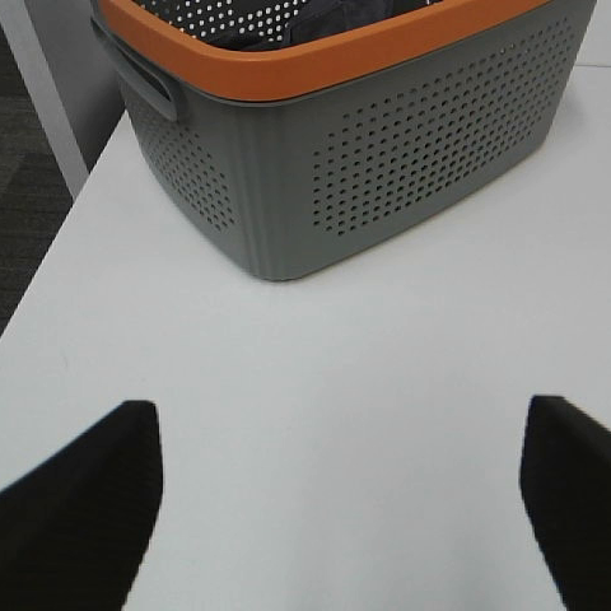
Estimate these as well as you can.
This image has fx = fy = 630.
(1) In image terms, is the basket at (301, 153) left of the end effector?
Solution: Yes.
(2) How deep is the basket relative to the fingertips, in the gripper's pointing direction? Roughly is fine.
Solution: 279 millimetres.
